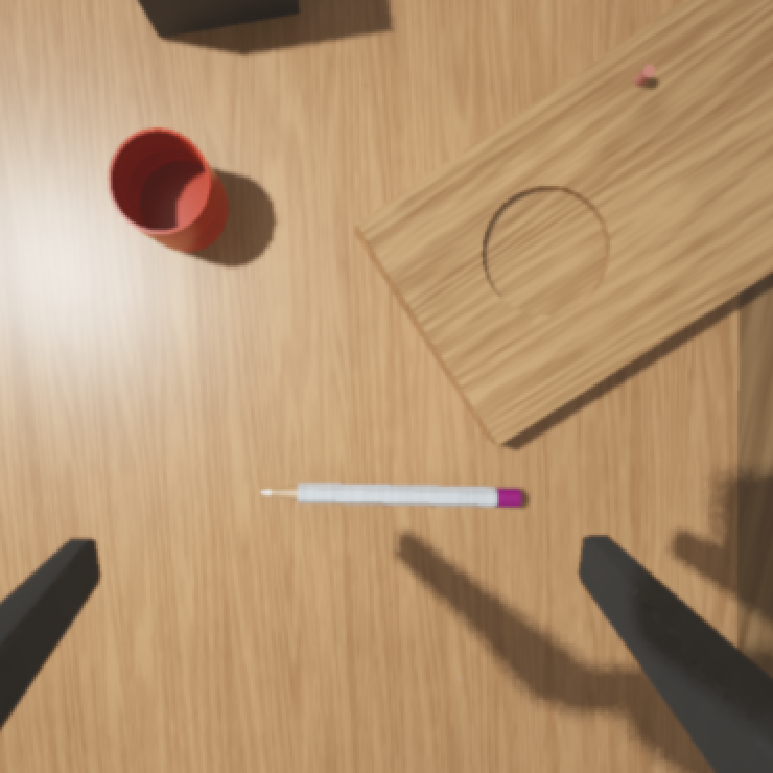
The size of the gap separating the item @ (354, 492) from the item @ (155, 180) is 4 inches.
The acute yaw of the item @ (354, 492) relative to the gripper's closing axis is 1°.
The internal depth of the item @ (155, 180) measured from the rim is 1 inch.
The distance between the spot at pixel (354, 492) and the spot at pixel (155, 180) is 6 inches.
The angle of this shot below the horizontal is 86°.
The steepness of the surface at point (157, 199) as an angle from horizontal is 0°.
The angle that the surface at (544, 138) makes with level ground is 0°.
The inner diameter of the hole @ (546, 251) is 2 inches.
